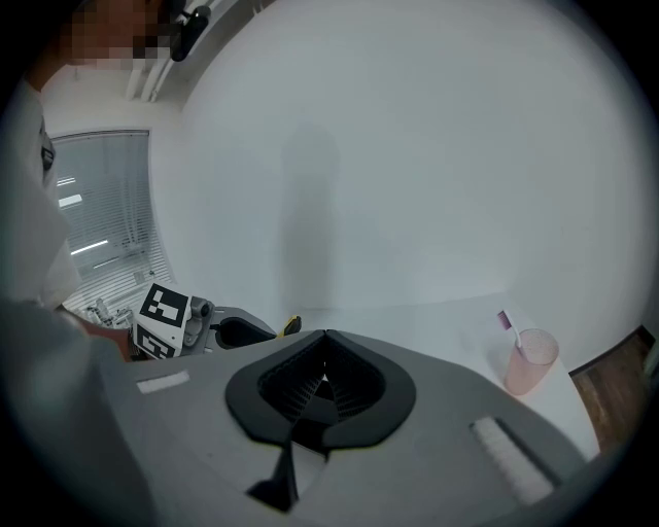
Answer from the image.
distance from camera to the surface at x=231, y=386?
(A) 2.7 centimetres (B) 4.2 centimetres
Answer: (B) 4.2 centimetres
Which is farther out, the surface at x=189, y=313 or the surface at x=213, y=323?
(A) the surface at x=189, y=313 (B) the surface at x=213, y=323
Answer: (B) the surface at x=213, y=323
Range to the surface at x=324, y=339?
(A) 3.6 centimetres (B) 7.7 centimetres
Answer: (B) 7.7 centimetres
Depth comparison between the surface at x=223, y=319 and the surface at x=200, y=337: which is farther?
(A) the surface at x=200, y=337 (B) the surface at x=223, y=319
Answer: (B) the surface at x=223, y=319
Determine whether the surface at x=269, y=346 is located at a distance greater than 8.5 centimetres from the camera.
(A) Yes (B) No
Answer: (B) No
